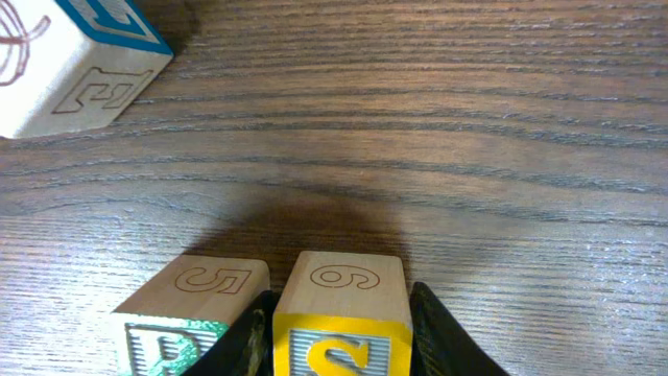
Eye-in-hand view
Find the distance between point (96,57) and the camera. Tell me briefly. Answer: In camera coordinates, point (96,57) has a depth of 2.7 inches.
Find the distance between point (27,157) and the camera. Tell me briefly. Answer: In camera coordinates, point (27,157) has a depth of 4.1 inches.
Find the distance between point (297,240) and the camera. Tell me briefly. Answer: In camera coordinates, point (297,240) has a depth of 4.0 inches.
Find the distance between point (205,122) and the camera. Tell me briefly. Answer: In camera coordinates, point (205,122) has a depth of 3.8 inches.
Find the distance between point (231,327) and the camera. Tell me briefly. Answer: In camera coordinates, point (231,327) has a depth of 2.9 inches.
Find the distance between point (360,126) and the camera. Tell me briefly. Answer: In camera coordinates, point (360,126) has a depth of 3.6 inches.
